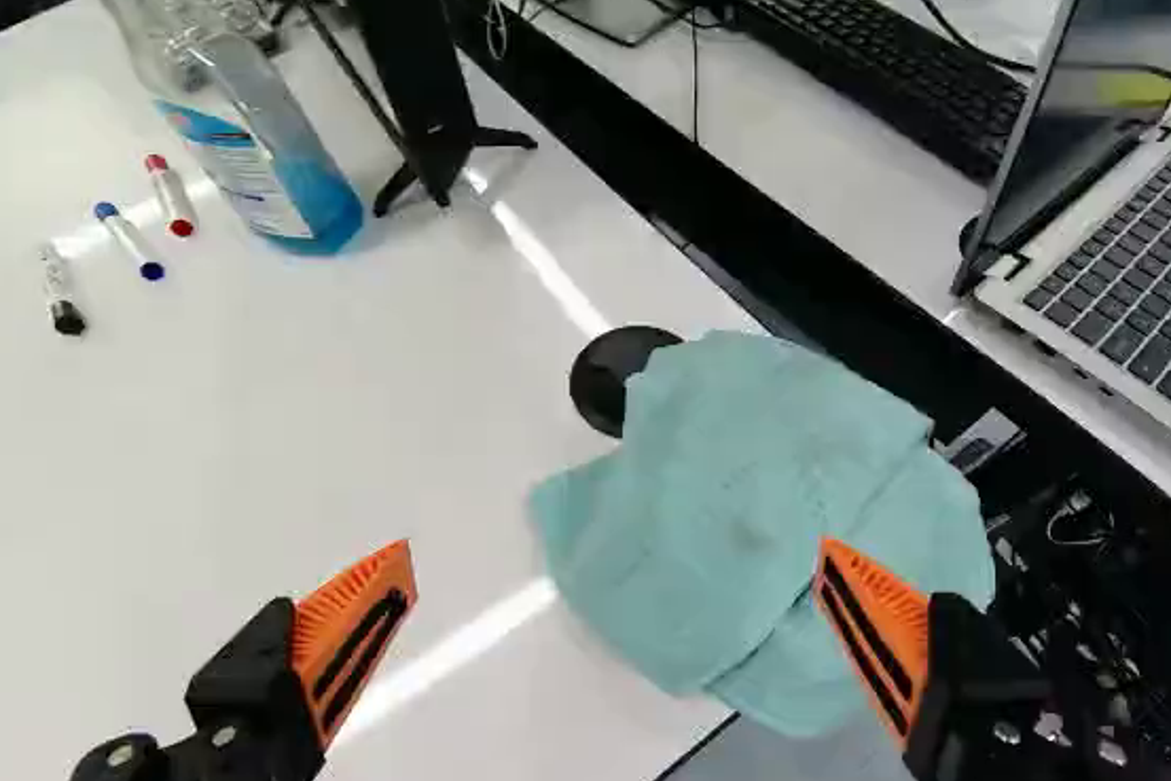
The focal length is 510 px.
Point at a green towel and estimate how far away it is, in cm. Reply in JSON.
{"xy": [737, 496], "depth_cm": 24.1}
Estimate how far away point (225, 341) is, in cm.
37.6
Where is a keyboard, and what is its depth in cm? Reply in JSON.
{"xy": [865, 43], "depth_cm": 44.2}
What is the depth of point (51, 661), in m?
0.277
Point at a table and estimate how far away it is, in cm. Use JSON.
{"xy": [166, 487], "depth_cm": 32.3}
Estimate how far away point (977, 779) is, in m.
0.094
